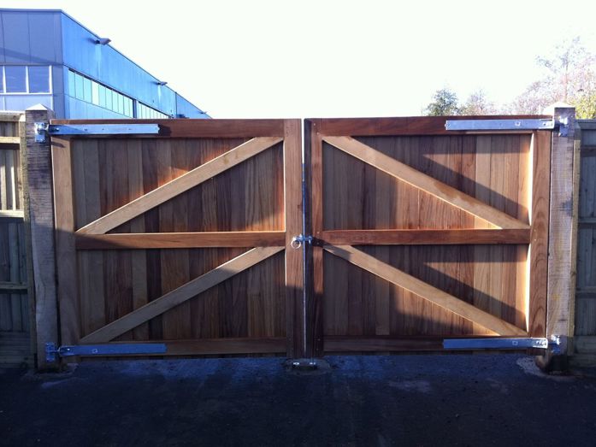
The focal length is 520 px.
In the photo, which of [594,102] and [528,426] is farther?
[594,102]

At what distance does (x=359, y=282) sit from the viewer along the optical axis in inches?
187

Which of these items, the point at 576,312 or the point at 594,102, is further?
the point at 594,102

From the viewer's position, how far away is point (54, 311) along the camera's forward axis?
4724mm

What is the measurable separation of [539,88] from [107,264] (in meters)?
24.6

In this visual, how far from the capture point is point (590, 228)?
15.7 feet

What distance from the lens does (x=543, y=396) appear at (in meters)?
4.32

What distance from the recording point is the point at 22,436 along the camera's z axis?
3744mm

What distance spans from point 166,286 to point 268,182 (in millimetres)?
1326

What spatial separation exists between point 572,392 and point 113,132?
448 cm

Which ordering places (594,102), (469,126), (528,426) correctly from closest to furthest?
1. (528,426)
2. (469,126)
3. (594,102)

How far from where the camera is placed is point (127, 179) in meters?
4.66

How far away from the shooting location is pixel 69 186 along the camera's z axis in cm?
461

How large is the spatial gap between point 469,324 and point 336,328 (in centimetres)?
122

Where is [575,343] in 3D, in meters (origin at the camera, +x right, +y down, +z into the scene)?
(2.58, 1.11, 4.88)

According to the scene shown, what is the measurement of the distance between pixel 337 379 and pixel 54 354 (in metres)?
2.57

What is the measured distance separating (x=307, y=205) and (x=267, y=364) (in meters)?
1.65

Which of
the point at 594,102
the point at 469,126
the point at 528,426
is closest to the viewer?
the point at 528,426

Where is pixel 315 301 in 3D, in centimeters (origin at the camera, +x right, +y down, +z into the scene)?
(15, 70, 474)

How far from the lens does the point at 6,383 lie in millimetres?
4690

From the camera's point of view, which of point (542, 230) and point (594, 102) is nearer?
point (542, 230)

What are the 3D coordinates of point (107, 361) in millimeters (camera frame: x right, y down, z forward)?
(-1851, 1344, 5095)

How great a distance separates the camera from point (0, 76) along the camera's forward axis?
2609 cm
